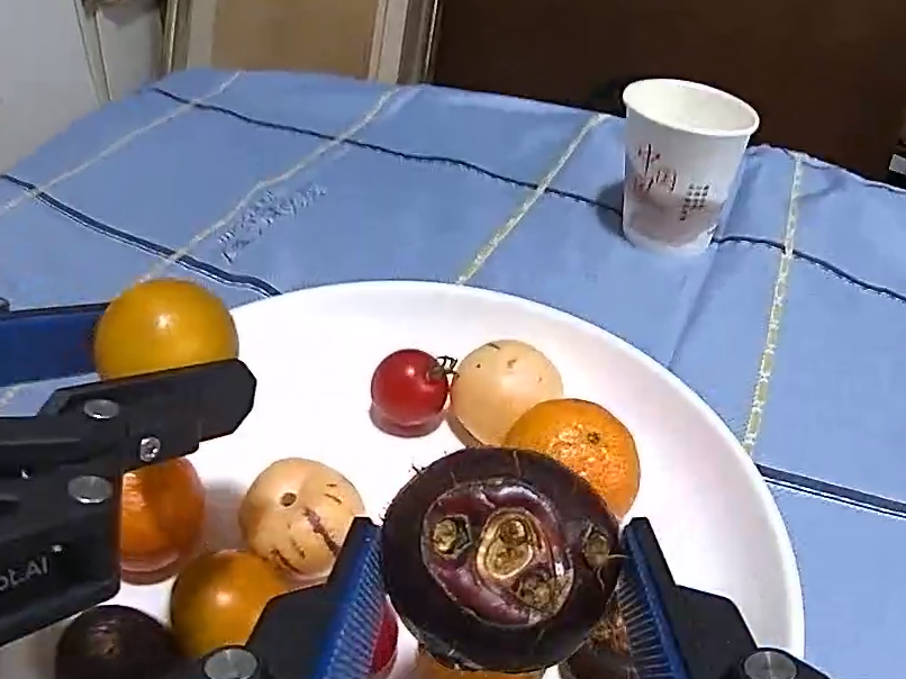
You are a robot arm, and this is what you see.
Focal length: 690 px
If a slot were just wide enough for the paper cup at (683, 130) to pass through, could the small red tomato at (409, 389) pass through it too?
Answer: yes
Swinging the camera to the left, is the paper cup at (683, 130) lost from view earlier or later than the middle of the current shot?
Answer: earlier
Would a small pan to the right move the paper cup at (683, 130) closer to the edge of the picture?
Answer: no
A slot cut to match the width of the small red tomato at (409, 389) is used for the paper cup at (683, 130). Is the slot too wide or too narrow for it?
Answer: too narrow
